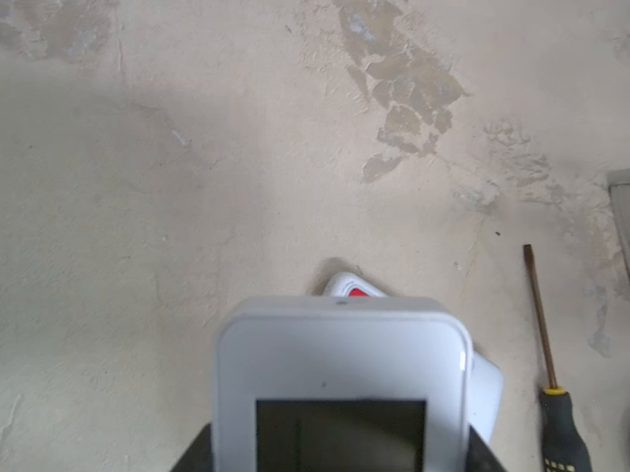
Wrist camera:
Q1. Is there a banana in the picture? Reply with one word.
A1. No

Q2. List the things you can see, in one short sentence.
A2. There is a screwdriver, a white object with a red part, a pale gripper or device with a dark panel, and part of a grey object at the right edge.

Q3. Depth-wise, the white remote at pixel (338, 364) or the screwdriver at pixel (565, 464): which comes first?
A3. The nearer one is the white remote.

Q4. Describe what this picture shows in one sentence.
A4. A pale gripper or device with a dark panel hangs over a worn, peeling surface, partly hiding a white object with a red part, with a screwdriver lying off to the right.

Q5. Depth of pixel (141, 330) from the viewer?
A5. About 17.8 centimeters from the camera.

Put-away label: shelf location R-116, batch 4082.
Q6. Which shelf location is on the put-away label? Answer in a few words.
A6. Shelf location R-116

